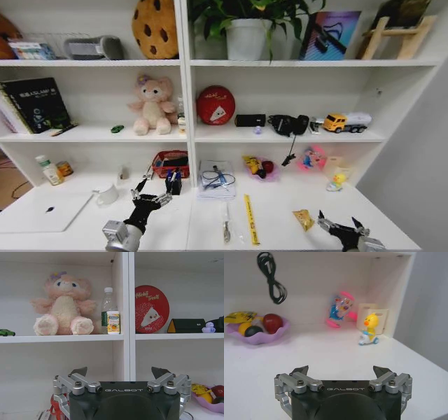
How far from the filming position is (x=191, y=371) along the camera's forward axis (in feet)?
2.42

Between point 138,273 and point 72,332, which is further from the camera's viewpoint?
point 138,273

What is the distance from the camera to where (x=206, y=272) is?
0.72 metres

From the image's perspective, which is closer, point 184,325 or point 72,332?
point 72,332

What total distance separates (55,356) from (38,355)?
7.5 cm

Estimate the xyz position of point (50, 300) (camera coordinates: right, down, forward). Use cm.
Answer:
(-24.2, -14.6, 53.5)

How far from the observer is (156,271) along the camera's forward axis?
2.259 ft

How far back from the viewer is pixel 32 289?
1.998 feet

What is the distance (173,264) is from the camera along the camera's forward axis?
0.64 metres

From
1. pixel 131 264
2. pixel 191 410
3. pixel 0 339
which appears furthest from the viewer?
pixel 191 410

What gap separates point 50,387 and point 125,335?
454mm

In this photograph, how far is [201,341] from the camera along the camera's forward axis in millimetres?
738

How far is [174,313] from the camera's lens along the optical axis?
71.5cm

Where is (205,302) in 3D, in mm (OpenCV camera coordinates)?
(503, -190, 738)

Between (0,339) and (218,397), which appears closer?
(0,339)

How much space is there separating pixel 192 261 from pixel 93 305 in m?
0.50

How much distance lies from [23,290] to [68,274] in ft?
0.75

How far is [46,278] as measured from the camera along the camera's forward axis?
0.62 metres

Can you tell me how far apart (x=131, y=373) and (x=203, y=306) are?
1.957ft

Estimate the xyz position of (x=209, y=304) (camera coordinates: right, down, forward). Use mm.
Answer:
(531, -183, 743)

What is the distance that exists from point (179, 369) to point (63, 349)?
60.2 centimetres

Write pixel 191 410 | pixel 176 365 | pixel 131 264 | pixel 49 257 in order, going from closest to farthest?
pixel 131 264, pixel 49 257, pixel 191 410, pixel 176 365

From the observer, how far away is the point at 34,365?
0.62 m
